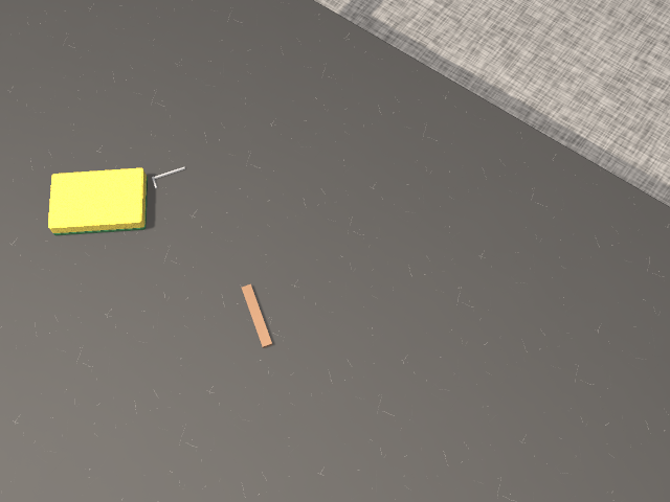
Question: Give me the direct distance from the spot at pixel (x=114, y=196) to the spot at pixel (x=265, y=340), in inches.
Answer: 10.2

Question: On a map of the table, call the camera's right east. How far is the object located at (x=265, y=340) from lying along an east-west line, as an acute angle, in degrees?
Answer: 70

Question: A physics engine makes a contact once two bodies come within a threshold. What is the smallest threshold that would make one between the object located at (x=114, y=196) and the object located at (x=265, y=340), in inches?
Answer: 5.7

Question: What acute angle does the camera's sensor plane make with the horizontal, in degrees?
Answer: 23

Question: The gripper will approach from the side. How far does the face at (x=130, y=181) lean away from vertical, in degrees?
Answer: 90

